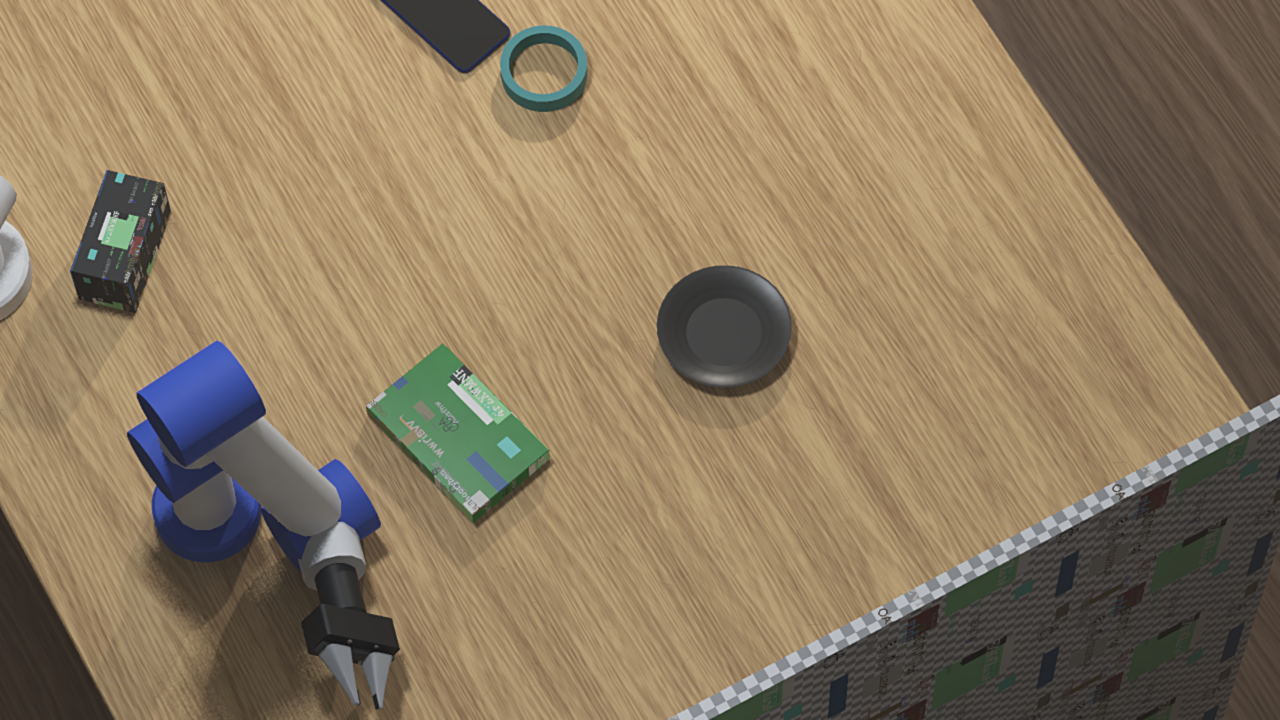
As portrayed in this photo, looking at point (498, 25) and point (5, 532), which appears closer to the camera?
point (498, 25)

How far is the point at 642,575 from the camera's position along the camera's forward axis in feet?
14.534

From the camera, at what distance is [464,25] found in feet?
15.413

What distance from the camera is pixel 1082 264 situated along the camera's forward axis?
457.3 centimetres

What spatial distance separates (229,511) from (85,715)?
3.237 ft

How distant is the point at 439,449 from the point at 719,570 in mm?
320

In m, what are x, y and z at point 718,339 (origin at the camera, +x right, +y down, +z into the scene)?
(0.084, -0.022, 4.538)

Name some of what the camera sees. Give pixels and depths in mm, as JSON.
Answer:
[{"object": "plate", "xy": [724, 326], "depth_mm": 4544}]

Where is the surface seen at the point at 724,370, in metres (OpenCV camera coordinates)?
(0.090, 0.011, 4.518)

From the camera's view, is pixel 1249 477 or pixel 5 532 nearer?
pixel 1249 477

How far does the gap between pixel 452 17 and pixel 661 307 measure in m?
0.428

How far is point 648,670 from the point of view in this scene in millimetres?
4386

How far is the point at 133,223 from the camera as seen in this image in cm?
453.2

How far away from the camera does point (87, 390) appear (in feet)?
14.855

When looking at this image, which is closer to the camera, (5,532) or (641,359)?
(641,359)

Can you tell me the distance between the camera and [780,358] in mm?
4510

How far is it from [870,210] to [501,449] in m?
0.489

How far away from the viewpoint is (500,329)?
455.1cm
